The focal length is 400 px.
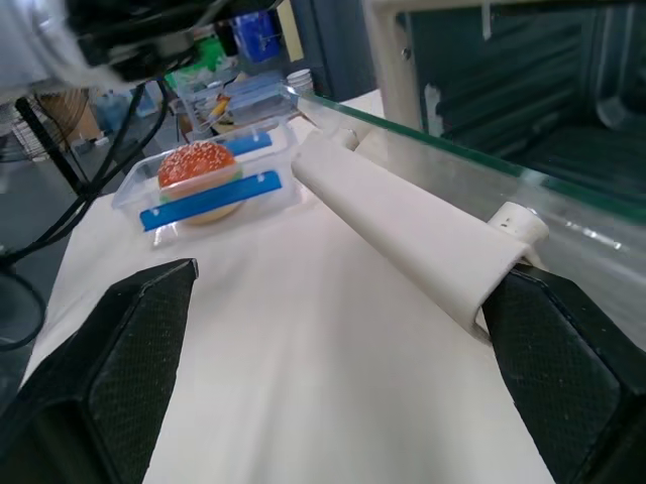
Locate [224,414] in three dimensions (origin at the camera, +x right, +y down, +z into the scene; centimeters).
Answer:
(-5.4, 10.2, 23.2)

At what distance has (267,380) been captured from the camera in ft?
0.801

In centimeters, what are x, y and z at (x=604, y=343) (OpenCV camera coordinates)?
(4.5, 1.6, 6.1)

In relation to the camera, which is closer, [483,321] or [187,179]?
[483,321]

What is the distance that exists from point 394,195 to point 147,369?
0.081 m

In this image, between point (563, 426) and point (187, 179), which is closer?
point (563, 426)

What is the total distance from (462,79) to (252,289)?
0.219m

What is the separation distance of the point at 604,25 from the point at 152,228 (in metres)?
0.418

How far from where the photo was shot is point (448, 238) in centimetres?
9.5

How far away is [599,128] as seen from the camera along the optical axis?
1.001 ft

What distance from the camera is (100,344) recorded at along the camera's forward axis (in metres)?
0.063

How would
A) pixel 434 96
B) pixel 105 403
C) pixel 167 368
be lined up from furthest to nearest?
1. pixel 434 96
2. pixel 167 368
3. pixel 105 403

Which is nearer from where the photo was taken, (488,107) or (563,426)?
(563,426)

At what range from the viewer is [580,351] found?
6.2 centimetres

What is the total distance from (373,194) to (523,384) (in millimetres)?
71

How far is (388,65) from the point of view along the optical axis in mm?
248

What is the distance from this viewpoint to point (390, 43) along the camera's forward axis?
0.788 ft

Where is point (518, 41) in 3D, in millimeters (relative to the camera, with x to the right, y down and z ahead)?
(139, -137, 271)

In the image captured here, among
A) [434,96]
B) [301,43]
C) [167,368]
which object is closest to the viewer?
[167,368]

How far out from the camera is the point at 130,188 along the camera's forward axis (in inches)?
16.81

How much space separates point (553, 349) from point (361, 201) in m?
0.075

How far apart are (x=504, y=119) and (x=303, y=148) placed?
0.186m

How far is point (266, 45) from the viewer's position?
1142 millimetres
